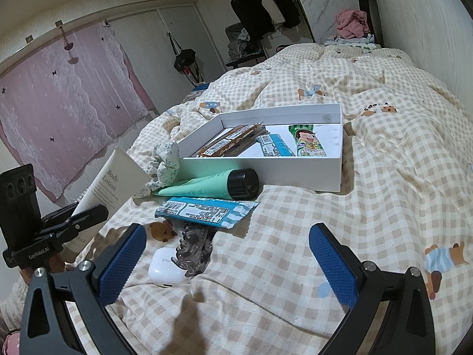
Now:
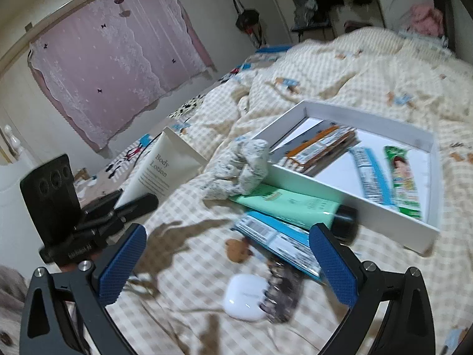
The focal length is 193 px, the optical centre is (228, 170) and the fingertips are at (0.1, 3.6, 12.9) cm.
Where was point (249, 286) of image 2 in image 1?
[168, 254]
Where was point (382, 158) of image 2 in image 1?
[289, 138]
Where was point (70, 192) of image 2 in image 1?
[33, 201]
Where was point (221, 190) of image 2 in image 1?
[144, 185]
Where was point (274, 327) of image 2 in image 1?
[191, 283]
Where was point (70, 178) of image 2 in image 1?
[33, 188]
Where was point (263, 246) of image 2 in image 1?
[176, 217]
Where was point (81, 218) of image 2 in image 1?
[41, 226]
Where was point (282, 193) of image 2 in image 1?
[194, 180]
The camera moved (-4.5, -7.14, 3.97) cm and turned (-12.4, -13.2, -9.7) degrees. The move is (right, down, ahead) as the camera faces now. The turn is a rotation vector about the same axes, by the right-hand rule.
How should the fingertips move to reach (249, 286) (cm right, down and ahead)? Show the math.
Same point in image 1: (168, 254)
Lens distortion: too large to triangulate
Depth by eye ≈ 15.3 cm
Right of the camera ≈ 1.9 cm
Down from the camera ≈ 10.6 cm
From the fingertips = (right, down, depth) - fingertips = (1.9, 10.6, 15.3) - (0.1, 3.6, 12.9) = (1.8, 7.0, 2.4) cm
Between the fingers? no
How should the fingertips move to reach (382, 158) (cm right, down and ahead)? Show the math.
Same point in image 1: (289, 138)
Lens distortion: noticeable, but triangulation still works here
Without the rotation = (289, 138) rotated by (12.4, 13.2, 9.7) degrees = (358, 103)
Disparity in y = 103 - 158 = -55 px
Pixels from centre = 103 - 170 = -67 px
Depth = (focal length * move down - pixels from centre * move ahead) / disparity = (193 * (-7.14) - (-67) * 3.97) / (-55) = (-1378.02 - (-265.99)) / (-55) = -1112.03 / (-55) = 20.2 cm
Right of the camera ≈ 21.3 cm
Down from the camera ≈ -1.7 cm
From the fingertips = (right, down, depth) - fingertips = (21.3, -1.7, 20.2) - (0.1, 3.6, 12.9) = (21.2, -5.3, 7.3) cm
Between the fingers? no
